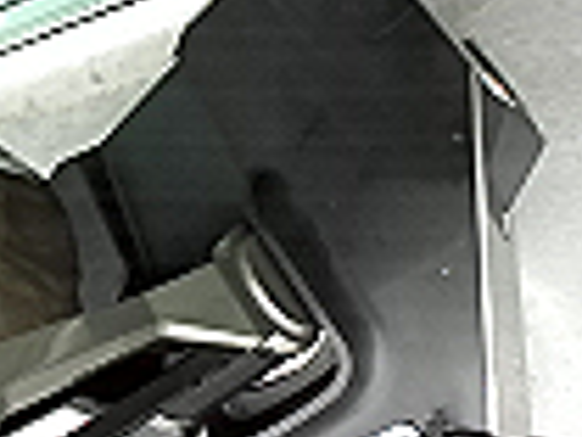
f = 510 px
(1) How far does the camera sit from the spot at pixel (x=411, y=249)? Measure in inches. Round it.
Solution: It's about 17 inches away.
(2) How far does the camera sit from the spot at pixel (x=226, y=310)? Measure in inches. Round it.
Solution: It's about 15 inches away.
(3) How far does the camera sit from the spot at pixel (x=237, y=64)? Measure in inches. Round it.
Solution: It's about 21 inches away.
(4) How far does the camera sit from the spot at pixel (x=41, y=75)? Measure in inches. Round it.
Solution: It's about 46 inches away.
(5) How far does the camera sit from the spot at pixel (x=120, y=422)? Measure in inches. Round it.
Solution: It's about 10 inches away.
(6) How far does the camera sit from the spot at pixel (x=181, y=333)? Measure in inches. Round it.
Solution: It's about 13 inches away.
